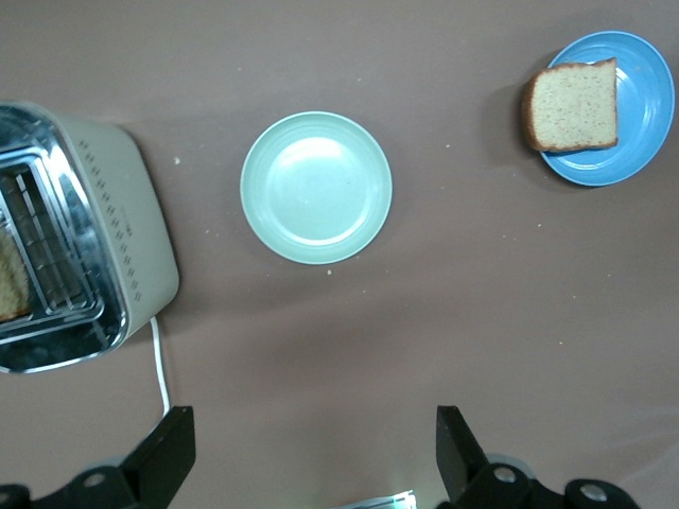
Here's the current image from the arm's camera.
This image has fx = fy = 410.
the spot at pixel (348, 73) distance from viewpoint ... 21.2 inches
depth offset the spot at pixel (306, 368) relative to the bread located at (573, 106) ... 3.4 inches
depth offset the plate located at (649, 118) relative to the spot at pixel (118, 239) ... 6.1 inches
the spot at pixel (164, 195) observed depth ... 21.7 inches
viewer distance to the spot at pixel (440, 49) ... 21.3 inches
